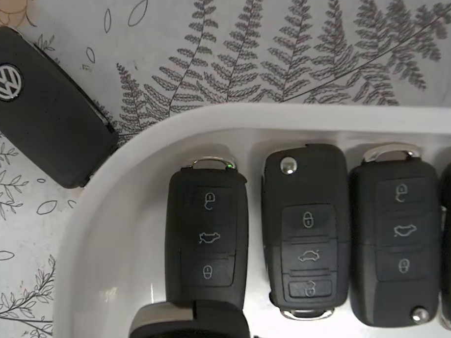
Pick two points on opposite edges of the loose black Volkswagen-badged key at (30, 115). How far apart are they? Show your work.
Real size ≈ 3.4 cm
Endpoints: (8, 139), (69, 76)
Apparent size = √((69 - 8)² + (139 - 76)²) = 88 px
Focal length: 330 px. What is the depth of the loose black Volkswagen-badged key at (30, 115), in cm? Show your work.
Distance = focal length × real size / apparent size = 330 × 3.4 / 88 = 12.8 cm
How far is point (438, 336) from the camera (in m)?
0.150
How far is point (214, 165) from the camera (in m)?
0.136
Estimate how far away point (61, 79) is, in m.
0.131
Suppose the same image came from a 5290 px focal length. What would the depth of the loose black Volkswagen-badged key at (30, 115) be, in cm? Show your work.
Distance = focal length × real size / apparent size = 5290 × 3.4 / 88 = 204.4 cm
